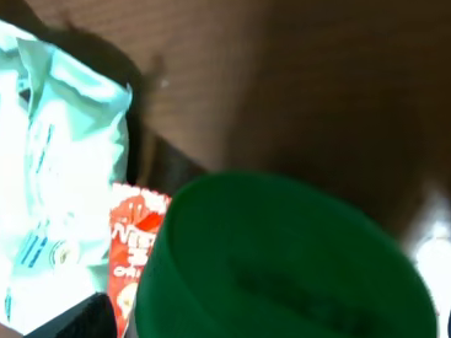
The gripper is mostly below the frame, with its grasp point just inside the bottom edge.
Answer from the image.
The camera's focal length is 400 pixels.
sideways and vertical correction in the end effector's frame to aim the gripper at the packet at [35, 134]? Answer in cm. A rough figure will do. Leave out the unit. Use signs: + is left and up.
8, 3
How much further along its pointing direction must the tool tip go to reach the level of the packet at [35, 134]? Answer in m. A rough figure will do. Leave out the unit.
0.05
